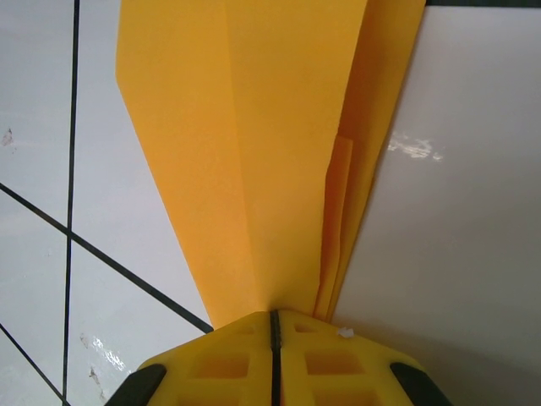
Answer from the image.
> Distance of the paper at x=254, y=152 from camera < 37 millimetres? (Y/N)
N
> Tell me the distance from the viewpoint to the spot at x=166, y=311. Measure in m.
The spot at x=166, y=311 sits about 0.121 metres away.
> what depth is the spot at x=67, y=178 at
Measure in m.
Roughly 0.148 metres.
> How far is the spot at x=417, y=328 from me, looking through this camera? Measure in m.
Approximately 0.074 metres.
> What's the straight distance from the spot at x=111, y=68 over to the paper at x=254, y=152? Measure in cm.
Straight line: 7.2 centimetres.
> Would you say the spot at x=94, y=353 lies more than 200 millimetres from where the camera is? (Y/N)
N
